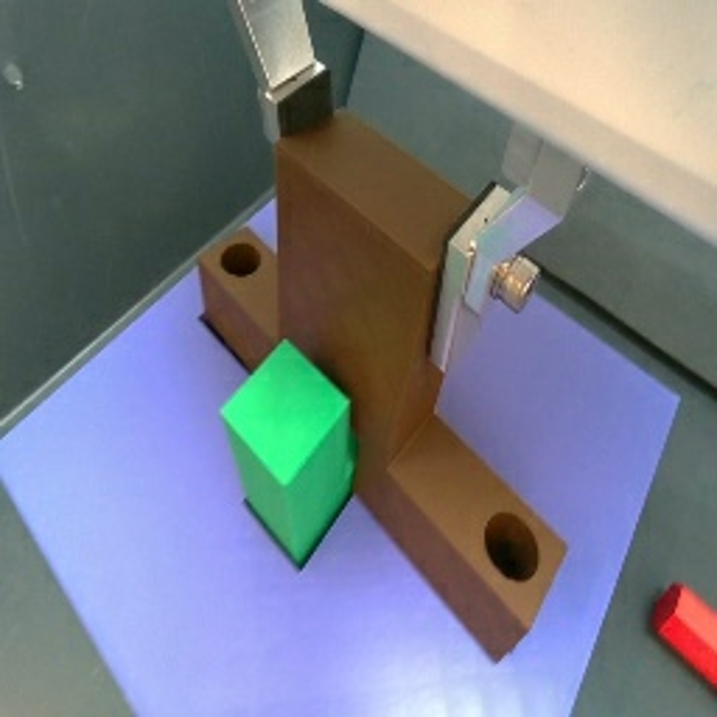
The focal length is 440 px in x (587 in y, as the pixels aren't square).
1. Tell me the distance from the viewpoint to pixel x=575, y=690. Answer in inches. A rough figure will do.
6 inches
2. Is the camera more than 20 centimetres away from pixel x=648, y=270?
yes
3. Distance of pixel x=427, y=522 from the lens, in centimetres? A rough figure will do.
15 centimetres
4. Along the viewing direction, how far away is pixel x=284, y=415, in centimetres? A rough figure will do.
14 centimetres
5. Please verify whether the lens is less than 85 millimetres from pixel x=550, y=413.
no
